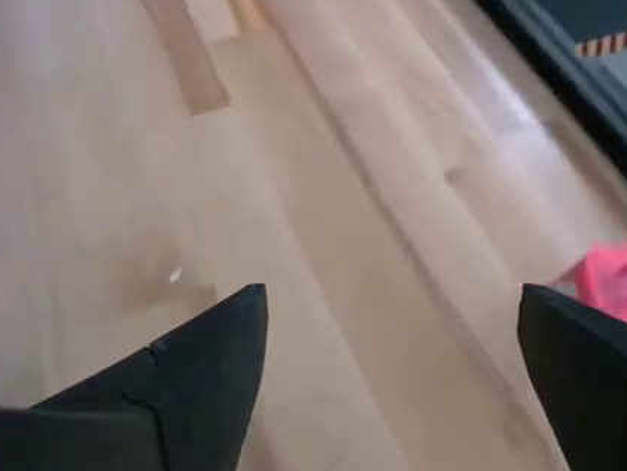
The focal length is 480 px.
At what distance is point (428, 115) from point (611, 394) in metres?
0.226

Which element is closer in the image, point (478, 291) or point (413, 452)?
point (413, 452)

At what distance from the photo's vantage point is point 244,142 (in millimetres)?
261

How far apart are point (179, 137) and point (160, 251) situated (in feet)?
0.215

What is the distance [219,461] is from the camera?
0.081 m

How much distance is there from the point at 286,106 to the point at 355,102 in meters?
0.039

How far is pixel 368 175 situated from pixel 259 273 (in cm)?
7.8

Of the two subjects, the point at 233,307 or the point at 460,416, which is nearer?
the point at 233,307

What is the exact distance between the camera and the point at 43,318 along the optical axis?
0.215 metres

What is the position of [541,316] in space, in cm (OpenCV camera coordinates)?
(4.5, 1.6, 9.2)

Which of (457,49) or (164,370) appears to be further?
(457,49)

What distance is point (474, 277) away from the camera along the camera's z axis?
9.02 inches

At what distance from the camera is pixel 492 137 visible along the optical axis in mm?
269

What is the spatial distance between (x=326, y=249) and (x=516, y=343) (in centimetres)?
9.8

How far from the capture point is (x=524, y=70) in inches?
11.63

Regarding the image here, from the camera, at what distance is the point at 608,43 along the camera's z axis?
1.565 metres

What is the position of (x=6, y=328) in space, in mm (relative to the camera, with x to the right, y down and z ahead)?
(-126, 38, 212)

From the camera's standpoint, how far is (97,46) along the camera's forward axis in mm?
288

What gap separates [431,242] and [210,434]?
180mm

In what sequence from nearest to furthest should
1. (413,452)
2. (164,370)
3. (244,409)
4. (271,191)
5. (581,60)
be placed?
(164,370) < (244,409) < (413,452) < (271,191) < (581,60)

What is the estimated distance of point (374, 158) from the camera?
0.851 feet

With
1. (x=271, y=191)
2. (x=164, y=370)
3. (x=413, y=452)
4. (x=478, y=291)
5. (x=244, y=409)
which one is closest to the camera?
(x=164, y=370)

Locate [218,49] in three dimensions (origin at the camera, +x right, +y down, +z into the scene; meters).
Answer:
(-0.056, -0.110, 0.291)
